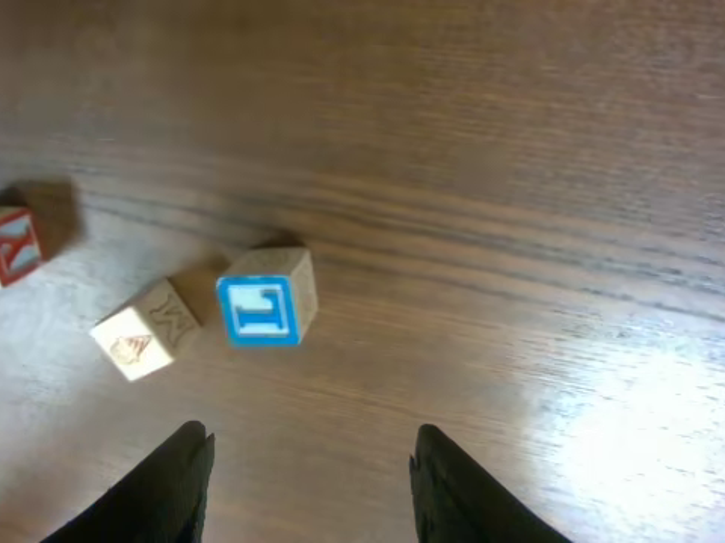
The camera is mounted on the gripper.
* **which nearer the square-set tan block at (147,332) or the blue-faced cube at (268,285):** blue-faced cube
* **the square-set tan block at (147,332) span across (centimetres):** 4.0
* **true distance the square-set tan block at (147,332) to the blue-faced cube at (268,285) (centimetres):** 6.6
